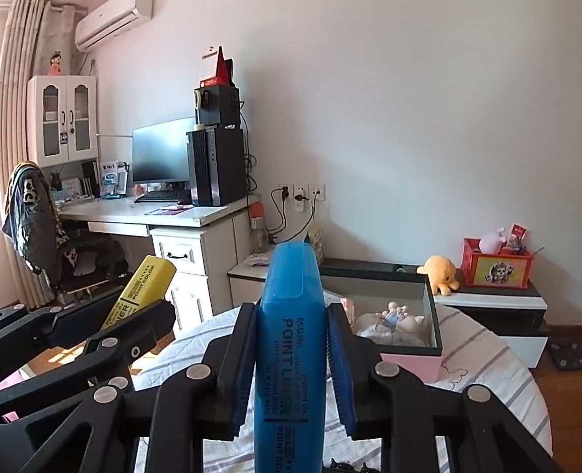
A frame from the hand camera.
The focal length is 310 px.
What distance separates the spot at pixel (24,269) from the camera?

1.653 meters

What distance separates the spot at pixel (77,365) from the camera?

0.079 meters

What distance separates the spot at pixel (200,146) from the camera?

1.357 meters

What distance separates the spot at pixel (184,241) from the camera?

1.275 meters

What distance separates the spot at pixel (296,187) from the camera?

1.620 meters

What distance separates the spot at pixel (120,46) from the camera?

1.797 meters

